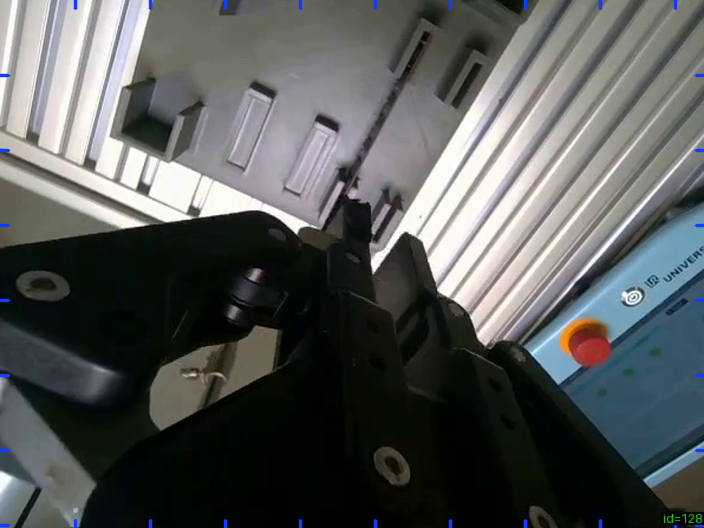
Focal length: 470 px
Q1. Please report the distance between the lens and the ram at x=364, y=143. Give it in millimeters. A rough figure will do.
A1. roughly 321 mm

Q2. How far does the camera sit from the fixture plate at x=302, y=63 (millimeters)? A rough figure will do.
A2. roughly 298 mm

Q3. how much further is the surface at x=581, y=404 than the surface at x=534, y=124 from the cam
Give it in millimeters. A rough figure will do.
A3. roughly 87 mm

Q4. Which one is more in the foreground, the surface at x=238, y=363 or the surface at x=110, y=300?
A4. the surface at x=110, y=300

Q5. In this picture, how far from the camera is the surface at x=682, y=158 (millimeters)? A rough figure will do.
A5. roughly 332 mm

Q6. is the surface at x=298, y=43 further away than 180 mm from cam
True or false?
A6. true

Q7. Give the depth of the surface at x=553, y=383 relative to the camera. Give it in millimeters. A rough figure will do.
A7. roughly 107 mm

